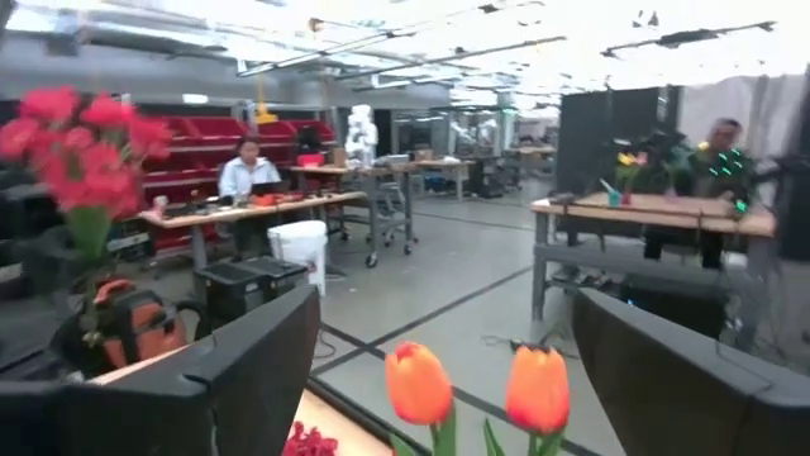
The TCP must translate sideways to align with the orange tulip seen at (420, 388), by 3 millimeters to the left.
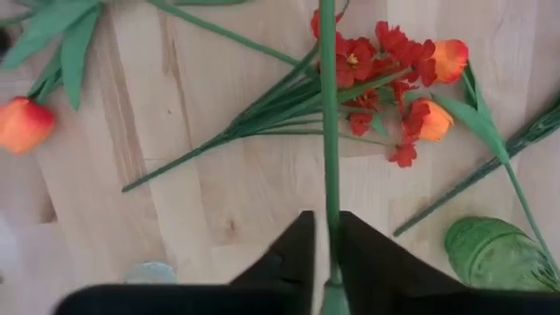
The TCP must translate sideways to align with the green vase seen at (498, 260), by 162 millimeters to the right.
